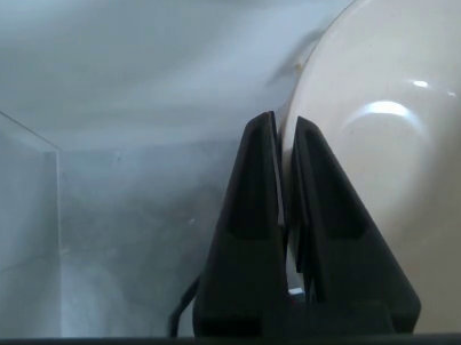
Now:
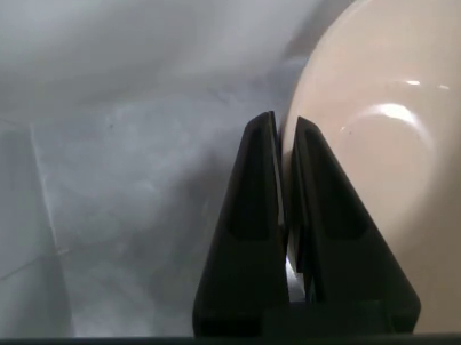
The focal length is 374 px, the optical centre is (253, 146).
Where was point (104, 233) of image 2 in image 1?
[100, 241]
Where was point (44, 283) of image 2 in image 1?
[49, 273]
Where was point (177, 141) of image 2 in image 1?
[170, 175]
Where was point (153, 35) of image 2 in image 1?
[182, 112]
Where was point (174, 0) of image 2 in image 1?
[202, 99]
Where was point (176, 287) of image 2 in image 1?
[150, 293]
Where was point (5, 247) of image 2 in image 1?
[34, 238]
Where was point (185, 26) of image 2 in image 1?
[203, 109]
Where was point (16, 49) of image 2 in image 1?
[102, 111]
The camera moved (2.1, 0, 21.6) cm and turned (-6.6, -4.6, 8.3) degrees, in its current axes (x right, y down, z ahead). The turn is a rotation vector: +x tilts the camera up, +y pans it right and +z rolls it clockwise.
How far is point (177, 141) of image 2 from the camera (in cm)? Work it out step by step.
Match in image 1: (170, 175)
Lens distortion: small
Corrected for the turn = (170, 175) rotated by (6.6, 4.6, -8.3) degrees = (203, 141)
Shift in x = 203 − 177 = 26 px
Pixels from centre = 203 − 253 = -50 px
Depth = (focal length × move right − pixels from centre × move ahead) ÷ shift = (374 × 2.1 − (-50) × 21.6) ÷ 26 = (785.4 − (-1080)) ÷ 26 = 1865.4 ÷ 26 = 71.7 cm
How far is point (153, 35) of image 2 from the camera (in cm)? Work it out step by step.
Match in image 1: (182, 112)
Lens distortion: small
Corrected for the turn = (182, 112) rotated by (6.6, 4.6, -8.3) degrees = (204, 77)
Shift in x = 204 − 153 = 51 px
Pixels from centre = 204 − 253 = -49 px
Depth = (focal length × move right − pixels from centre × move ahead) ÷ shift = (374 × 2.1 − (-49) × 21.6) ÷ 51 = (785.4 − (-1058.4)) ÷ 51 = 1843.8 ÷ 51 = 36.2 cm
